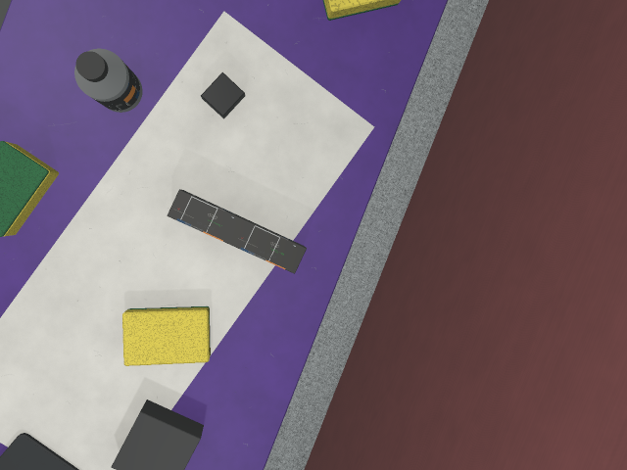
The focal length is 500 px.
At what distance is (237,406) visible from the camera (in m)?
0.712

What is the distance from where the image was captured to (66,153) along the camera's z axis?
664 mm

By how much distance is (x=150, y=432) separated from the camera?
65.7cm

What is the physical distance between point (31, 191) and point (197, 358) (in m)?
0.297

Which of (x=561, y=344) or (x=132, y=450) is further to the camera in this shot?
(x=561, y=344)

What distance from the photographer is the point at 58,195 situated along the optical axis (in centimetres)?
66.6

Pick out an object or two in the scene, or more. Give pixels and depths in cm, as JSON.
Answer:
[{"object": "sponge", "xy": [166, 336], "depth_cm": 66.7}, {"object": "box", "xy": [236, 231], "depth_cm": 65.5}, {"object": "block", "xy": [222, 95], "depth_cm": 66.0}]

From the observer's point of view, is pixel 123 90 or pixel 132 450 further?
pixel 132 450

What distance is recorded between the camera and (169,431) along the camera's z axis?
660 mm

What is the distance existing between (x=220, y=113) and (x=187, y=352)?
0.321 meters

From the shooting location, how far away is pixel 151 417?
2.151ft

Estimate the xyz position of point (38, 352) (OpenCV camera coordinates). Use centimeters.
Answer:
(-36.8, 15.7, 67.5)

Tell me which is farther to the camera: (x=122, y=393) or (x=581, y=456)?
(x=122, y=393)

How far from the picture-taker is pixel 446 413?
0.927m

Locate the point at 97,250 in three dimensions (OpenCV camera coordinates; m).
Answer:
(-0.290, 0.020, 0.675)

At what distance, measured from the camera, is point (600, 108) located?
0.822m

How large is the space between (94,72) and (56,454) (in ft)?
1.658

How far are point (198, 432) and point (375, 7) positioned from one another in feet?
2.051
